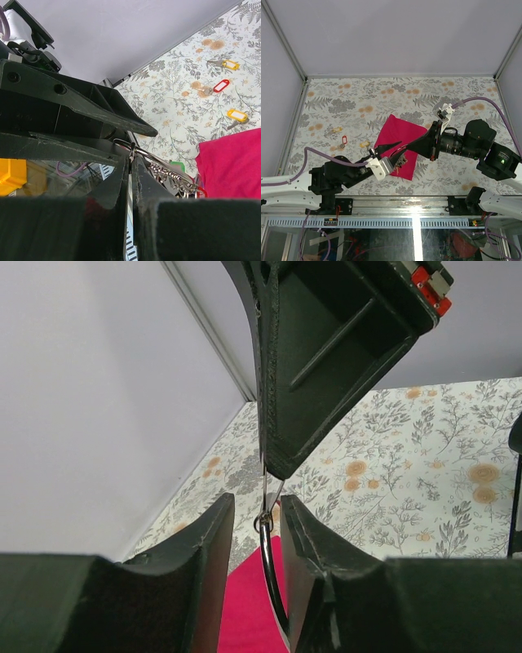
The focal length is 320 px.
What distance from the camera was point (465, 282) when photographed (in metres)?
0.550

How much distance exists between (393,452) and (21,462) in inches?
27.97

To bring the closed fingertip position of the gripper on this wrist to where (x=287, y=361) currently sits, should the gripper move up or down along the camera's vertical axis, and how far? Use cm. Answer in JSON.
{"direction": "up", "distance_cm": 5.9}

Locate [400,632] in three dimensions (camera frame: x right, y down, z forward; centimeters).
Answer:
(1.3, 1.7, 3.1)

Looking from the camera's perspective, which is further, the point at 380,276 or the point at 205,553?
the point at 380,276

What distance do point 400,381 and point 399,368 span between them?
0.035 meters

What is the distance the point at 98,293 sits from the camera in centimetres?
68.8

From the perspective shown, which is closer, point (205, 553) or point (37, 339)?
point (205, 553)

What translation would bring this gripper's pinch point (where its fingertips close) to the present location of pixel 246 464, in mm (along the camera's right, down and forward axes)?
(-36, -11, 632)

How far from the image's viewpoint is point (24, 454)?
610mm

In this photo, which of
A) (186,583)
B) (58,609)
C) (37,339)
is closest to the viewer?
(58,609)

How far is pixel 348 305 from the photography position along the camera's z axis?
0.428 feet

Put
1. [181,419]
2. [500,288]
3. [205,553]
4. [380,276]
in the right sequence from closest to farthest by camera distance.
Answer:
1. [205,553]
2. [380,276]
3. [500,288]
4. [181,419]

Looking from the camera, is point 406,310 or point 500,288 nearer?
point 406,310

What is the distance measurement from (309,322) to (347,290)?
1.9cm

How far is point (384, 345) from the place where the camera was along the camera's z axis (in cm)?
13.2

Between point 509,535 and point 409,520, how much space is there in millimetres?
122

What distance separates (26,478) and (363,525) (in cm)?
64.1

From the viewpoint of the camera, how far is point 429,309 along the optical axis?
11.8 centimetres

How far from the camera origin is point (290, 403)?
0.128 metres

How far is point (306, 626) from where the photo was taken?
0.066 m

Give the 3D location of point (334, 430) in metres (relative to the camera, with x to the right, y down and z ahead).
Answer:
(0.160, -0.072, 0.715)

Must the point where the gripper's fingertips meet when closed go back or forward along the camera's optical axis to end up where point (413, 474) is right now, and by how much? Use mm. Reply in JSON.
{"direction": "forward", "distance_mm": 383}

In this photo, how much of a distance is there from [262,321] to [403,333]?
2.23 inches

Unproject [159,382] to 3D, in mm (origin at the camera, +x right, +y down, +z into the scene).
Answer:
(-268, -202, 817)

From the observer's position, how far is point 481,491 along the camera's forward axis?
0.457 m

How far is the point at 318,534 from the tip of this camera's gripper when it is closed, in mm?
59
